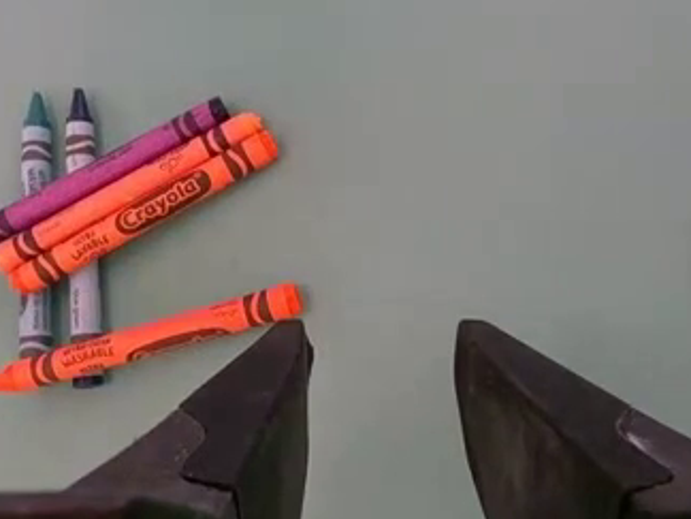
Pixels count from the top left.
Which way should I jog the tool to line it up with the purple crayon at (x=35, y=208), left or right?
left
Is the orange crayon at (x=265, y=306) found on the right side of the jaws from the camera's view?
no
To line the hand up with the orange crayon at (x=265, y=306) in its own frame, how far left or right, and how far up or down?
left by 2.4 centimeters; down by 2.2 centimeters
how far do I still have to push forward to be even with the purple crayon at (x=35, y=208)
~8.9 centimeters
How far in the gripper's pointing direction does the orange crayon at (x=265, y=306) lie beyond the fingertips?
~6.3 centimeters
